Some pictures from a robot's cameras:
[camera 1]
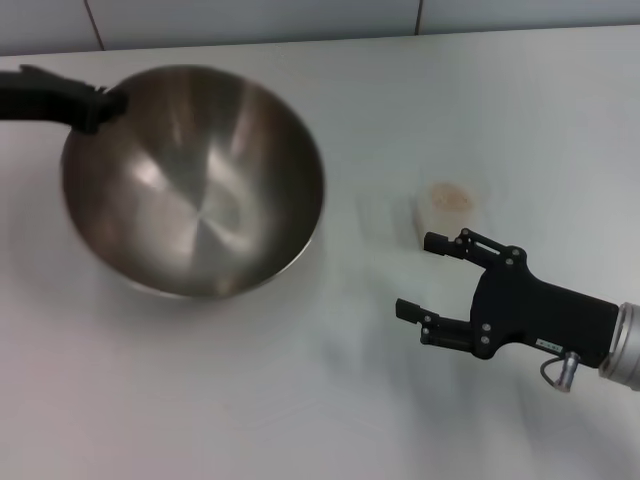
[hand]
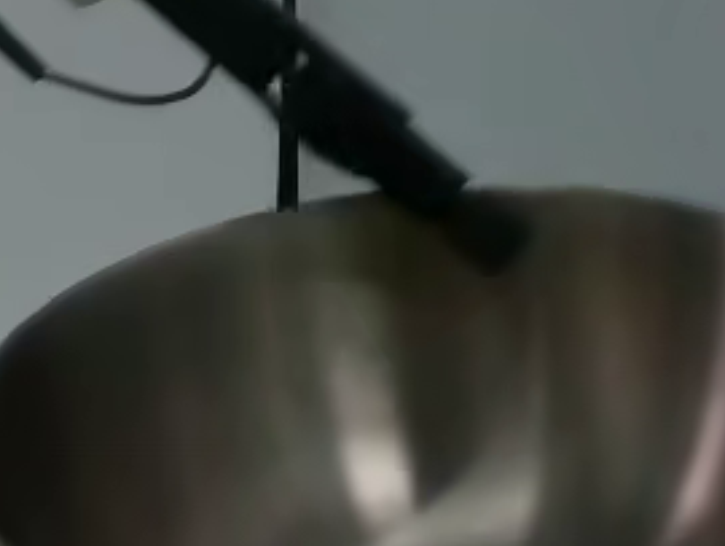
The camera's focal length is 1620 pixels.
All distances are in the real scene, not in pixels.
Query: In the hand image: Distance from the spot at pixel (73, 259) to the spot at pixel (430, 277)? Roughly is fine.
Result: 49 cm
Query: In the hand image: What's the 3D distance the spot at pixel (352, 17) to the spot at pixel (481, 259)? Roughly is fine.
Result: 50 cm
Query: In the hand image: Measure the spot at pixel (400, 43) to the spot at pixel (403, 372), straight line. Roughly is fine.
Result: 46 cm
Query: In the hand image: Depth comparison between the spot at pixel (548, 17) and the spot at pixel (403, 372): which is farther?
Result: the spot at pixel (548, 17)
